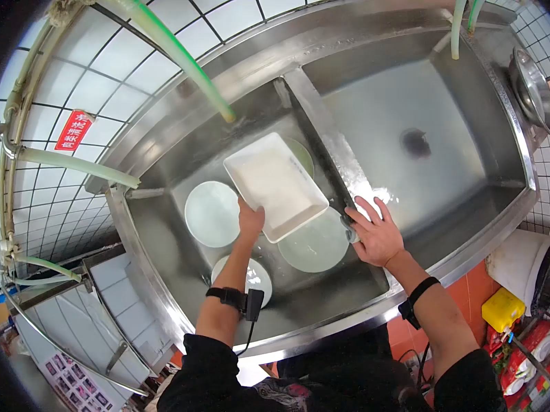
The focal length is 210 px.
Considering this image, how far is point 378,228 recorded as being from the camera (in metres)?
0.41

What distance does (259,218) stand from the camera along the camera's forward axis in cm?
53.6

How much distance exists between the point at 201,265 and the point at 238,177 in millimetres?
375

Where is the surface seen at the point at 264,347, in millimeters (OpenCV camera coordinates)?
(-38, 406, 509)

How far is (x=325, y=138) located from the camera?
43.6cm

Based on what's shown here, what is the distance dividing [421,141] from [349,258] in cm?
51.1

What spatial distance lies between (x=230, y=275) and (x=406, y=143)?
2.377ft

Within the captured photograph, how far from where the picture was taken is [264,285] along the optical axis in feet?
2.45

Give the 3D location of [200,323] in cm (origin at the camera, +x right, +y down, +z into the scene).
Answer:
(-14.5, 21.6, 33.3)

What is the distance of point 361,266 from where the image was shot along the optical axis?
63.8cm

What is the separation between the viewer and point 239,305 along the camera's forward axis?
0.39 m

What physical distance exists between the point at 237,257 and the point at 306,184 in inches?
12.17

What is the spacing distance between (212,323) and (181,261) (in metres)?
0.50

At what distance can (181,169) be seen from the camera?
2.453 ft

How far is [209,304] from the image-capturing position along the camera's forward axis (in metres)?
0.37

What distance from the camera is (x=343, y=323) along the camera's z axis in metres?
0.46

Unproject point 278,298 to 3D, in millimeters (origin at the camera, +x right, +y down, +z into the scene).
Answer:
(7, 339, 726)
